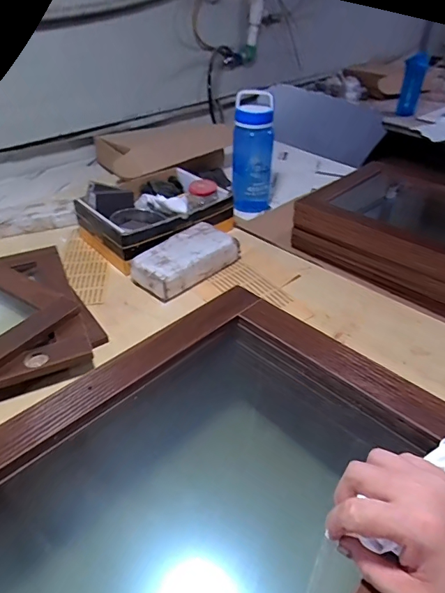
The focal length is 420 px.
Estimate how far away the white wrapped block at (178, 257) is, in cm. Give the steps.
Edge pixels: (139, 286), (230, 235)
True size ≈ 21.5 cm
Size in the image = sqrt((230 - 139)^2 + (286 - 235)^2) = 104 px
Distance from the camera = focal length * true size / size in the image = 420 * 21.5 / 104 = 86.8 cm
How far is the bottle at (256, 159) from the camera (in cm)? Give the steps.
Edge pixels: (256, 89), (249, 215)
True size ≈ 32.4 cm
Size in the image = sqrt((256 - 249)^2 + (215 - 89)^2) = 126 px
Distance from the camera = focal length * true size / size in the image = 420 * 32.4 / 126 = 108.0 cm
